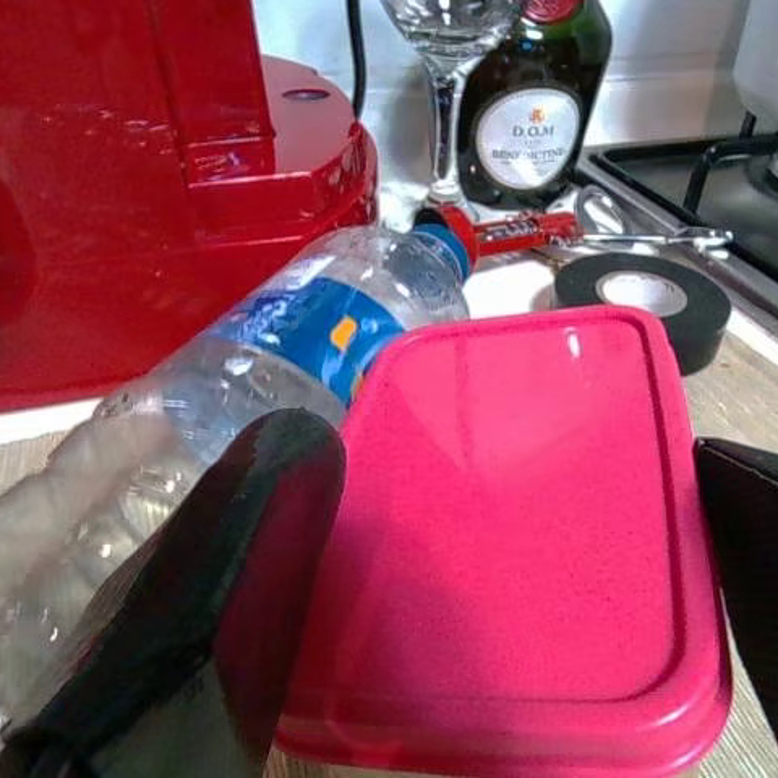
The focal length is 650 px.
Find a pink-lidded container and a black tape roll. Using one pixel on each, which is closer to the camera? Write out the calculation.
Pink-lidded container: at (516, 619), depth ≈ 8.8 cm
Black tape roll: at (692, 308), depth ≈ 26.8 cm
Compare the depths: 8.8 < 26.8
Answer: pink-lidded container
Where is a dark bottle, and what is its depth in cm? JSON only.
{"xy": [527, 104], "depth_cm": 34.5}
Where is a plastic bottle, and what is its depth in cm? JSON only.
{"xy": [20, 574], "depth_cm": 11.0}
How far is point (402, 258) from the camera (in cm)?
20.5
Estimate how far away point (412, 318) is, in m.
0.188
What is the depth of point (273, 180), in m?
0.228
